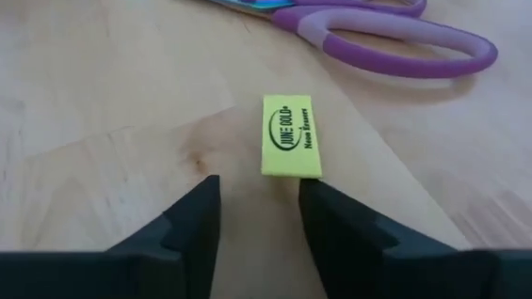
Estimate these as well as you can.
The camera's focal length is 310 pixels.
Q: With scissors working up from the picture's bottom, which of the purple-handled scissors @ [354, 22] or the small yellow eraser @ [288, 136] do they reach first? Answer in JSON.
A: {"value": "the small yellow eraser"}
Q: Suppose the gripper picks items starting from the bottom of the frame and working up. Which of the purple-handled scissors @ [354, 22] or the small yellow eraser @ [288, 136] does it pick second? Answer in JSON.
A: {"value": "the purple-handled scissors"}
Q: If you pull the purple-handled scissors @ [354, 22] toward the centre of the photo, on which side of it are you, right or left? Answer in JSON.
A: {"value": "left"}
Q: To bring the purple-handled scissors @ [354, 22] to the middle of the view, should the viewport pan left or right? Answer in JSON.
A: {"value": "right"}
